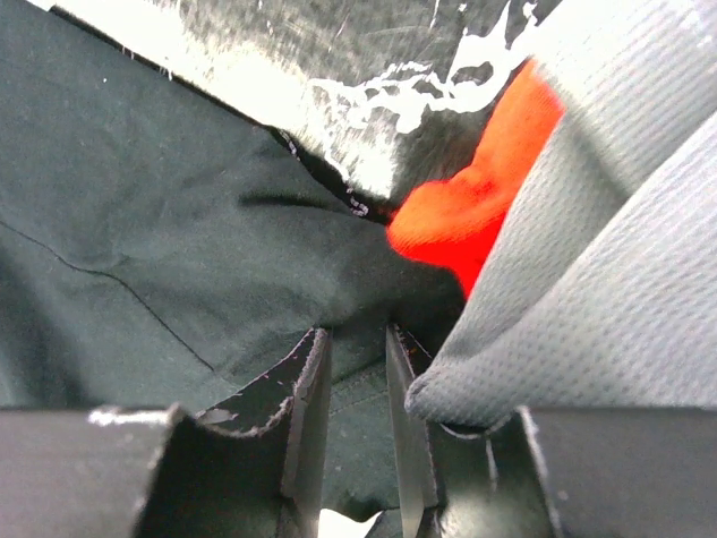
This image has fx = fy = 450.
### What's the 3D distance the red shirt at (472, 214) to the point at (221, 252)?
About 0.093 m.

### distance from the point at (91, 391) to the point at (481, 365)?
About 0.183 m.

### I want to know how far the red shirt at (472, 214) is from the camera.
About 0.084 m.

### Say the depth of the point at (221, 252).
About 0.148 m.

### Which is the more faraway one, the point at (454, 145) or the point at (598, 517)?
The point at (454, 145).

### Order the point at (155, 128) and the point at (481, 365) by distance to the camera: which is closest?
The point at (481, 365).

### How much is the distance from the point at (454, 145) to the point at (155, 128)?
About 0.098 m.

